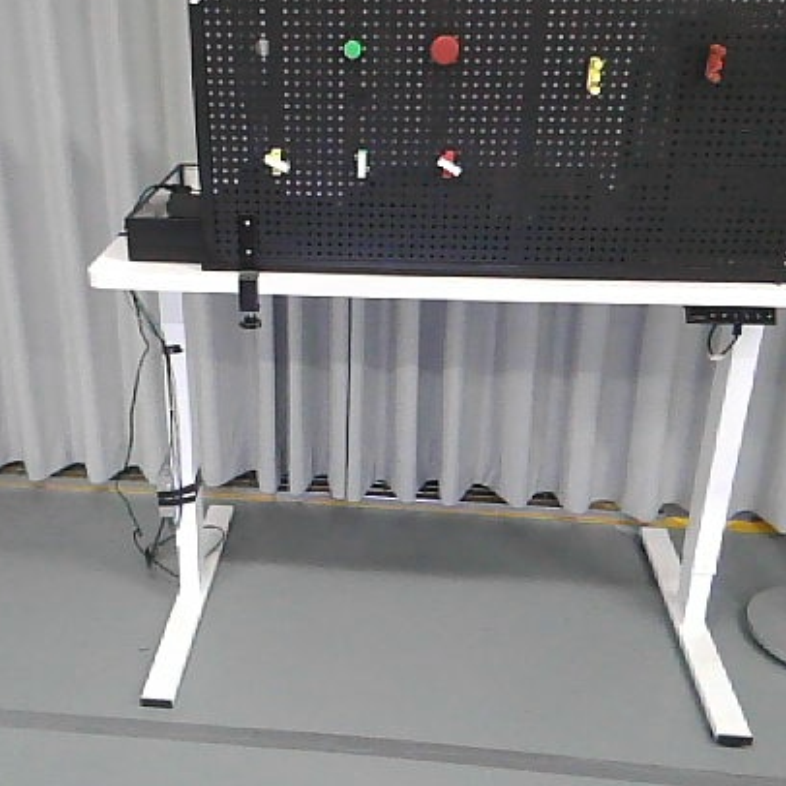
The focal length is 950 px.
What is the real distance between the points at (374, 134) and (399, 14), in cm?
16.1
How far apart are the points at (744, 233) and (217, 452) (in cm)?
136.7
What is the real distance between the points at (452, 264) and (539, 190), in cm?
16.5
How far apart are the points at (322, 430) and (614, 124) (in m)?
1.203
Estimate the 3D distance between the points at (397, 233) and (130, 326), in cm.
107.9
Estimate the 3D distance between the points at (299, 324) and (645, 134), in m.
1.030
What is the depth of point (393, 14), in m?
1.300
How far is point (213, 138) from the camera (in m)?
1.391
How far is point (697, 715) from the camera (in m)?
1.791
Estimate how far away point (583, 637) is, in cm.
198.6
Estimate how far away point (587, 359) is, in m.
2.166
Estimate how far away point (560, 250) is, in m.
1.437
